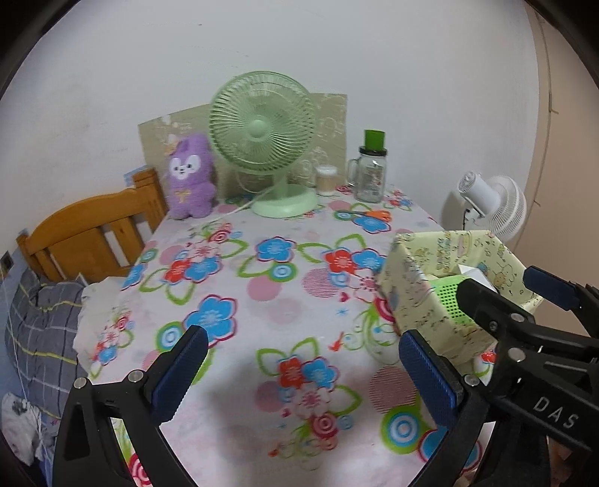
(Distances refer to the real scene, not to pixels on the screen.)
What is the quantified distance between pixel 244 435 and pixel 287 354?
0.111 meters

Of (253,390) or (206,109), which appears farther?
(206,109)

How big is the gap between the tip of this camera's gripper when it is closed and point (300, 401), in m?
0.141

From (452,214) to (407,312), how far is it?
32.27 inches

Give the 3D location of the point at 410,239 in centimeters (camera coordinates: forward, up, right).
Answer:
(27.1, 2.8, 13.8)

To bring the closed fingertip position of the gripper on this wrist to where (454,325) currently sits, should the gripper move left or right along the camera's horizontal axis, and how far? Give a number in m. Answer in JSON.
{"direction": "right", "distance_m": 0.132}

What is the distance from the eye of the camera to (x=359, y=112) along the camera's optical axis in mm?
545

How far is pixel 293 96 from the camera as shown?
0.328 meters

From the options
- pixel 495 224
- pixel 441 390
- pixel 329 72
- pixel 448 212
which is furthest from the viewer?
pixel 448 212

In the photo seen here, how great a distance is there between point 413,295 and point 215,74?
652 mm

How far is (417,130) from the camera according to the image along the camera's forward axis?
1.928 feet

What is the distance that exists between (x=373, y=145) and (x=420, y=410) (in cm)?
53.3

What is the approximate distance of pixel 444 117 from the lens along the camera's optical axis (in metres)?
0.557

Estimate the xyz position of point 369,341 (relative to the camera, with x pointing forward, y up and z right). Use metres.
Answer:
(0.268, -0.099, 0.084)

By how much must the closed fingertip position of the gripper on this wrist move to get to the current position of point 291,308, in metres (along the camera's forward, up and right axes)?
(0.185, -0.030, -0.015)

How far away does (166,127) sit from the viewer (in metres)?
0.474

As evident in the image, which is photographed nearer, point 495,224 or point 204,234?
point 204,234

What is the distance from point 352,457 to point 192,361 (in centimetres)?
18.9

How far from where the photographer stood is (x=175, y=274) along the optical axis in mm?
380

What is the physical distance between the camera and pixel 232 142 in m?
0.379

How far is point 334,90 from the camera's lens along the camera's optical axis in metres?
0.499

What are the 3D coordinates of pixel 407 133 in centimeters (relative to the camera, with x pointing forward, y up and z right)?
(59.3, 40.9, 33.6)

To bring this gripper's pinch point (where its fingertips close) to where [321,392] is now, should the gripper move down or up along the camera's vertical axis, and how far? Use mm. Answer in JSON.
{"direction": "down", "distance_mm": 106}

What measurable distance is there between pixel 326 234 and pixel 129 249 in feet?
2.202

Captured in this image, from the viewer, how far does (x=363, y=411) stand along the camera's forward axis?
0.199 metres

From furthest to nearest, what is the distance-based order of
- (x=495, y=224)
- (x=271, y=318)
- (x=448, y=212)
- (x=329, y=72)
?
(x=448, y=212), (x=495, y=224), (x=329, y=72), (x=271, y=318)

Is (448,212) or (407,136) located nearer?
(407,136)
